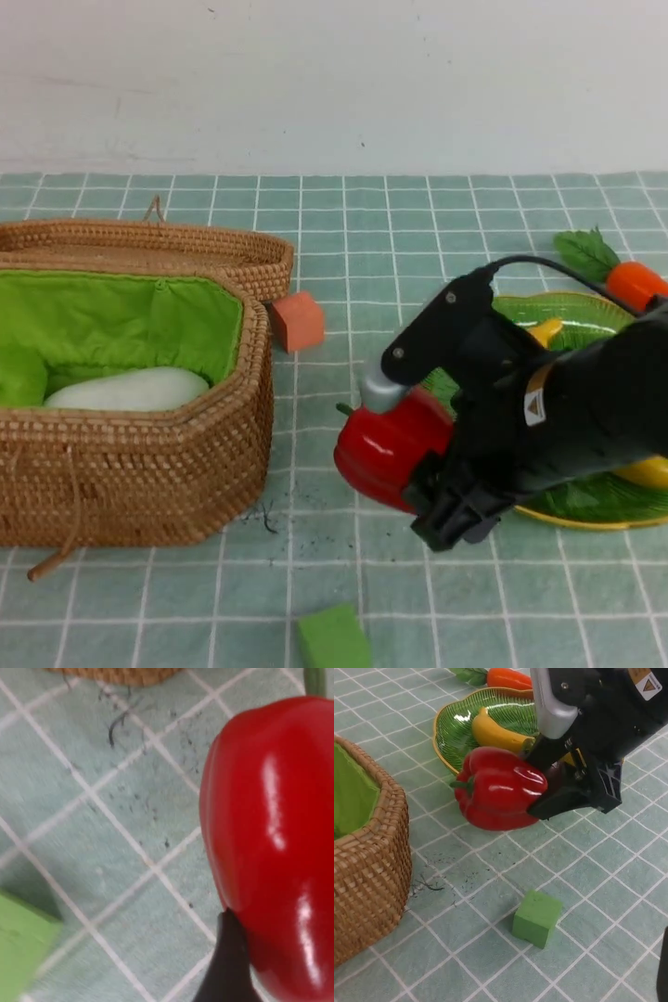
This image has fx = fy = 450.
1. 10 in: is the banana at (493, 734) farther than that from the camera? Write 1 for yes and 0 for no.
1
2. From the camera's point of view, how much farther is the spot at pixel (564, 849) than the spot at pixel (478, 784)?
4.3 in
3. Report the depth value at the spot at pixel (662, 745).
27.7 in
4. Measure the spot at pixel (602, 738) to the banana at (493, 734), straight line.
9.8 in
